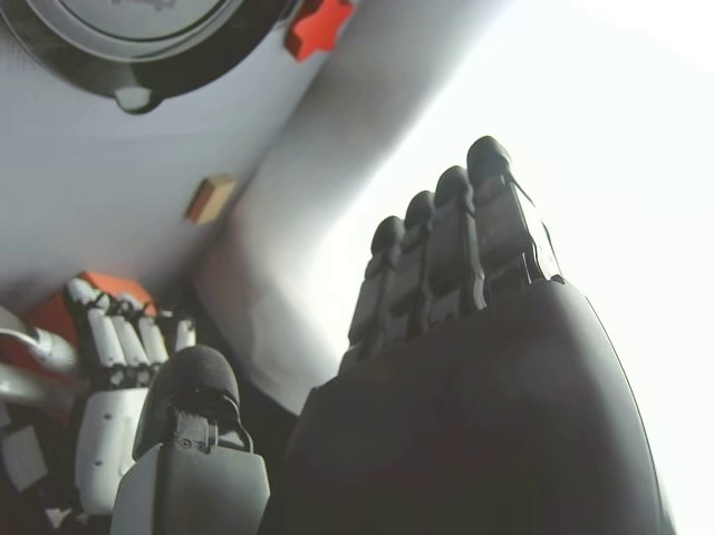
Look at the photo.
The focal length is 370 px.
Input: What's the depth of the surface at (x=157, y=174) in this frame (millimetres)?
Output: About 301 millimetres
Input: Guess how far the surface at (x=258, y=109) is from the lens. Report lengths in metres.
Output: About 0.325 metres
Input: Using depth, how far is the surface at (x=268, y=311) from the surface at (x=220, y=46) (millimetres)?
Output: About 342 millimetres
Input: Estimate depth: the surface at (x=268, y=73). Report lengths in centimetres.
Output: About 29.5 centimetres
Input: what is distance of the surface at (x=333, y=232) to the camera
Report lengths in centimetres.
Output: About 42.7 centimetres
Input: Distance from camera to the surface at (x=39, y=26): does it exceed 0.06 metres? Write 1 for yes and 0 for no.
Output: 1
